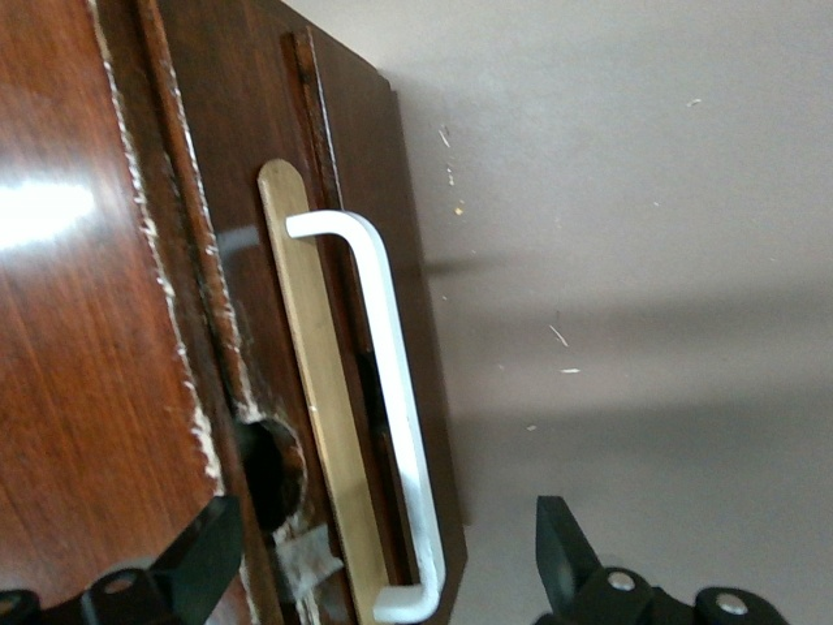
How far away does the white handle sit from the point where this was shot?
~7.9 inches
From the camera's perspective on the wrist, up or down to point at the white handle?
Down
